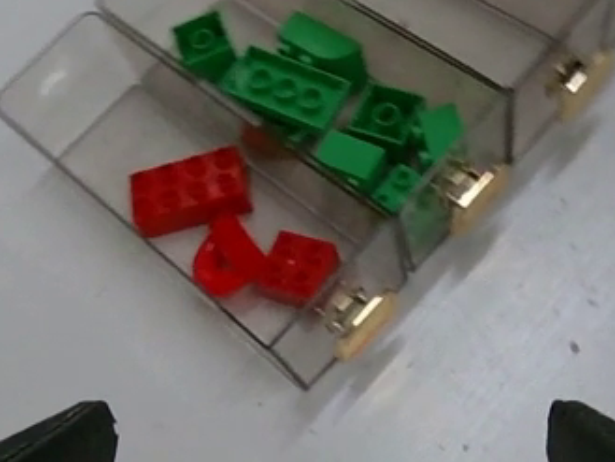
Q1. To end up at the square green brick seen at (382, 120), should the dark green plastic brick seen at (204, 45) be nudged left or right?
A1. Right

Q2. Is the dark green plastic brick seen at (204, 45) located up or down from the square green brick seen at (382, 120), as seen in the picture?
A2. Up

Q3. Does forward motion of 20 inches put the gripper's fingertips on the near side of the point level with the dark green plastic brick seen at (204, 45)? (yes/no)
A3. No

